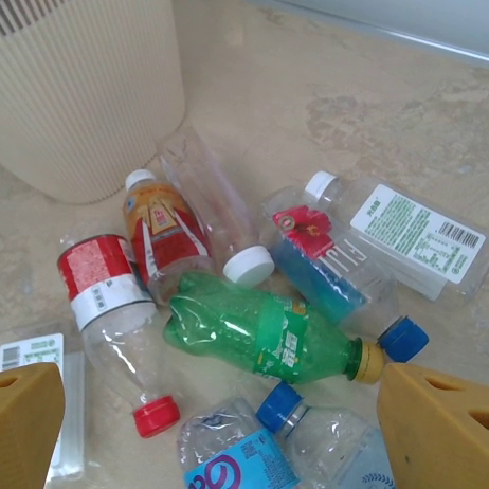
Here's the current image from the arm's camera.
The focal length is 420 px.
**Question:** In the image, which direction should the green bottle near (268, 334) be nudged to increase its distance from the red cap near (158, 415), left or right?
**Answer:** right

**Question:** In the image, which direction should the close bottle near (112, 306) be nudged to increase its distance from the green bottle near (268, 334), left or right?
**Answer:** left

**Question:** In a sideways sweep starting at the far right edge of the camera view, does the gripper line up with the red cap near (158, 415) after or before its current spot?
**Answer:** after

**Question:** Which direction, left or right, do you sweep the close bottle near (112, 306) to get it closer to the gripper, as the camera sees it?
**Answer:** right

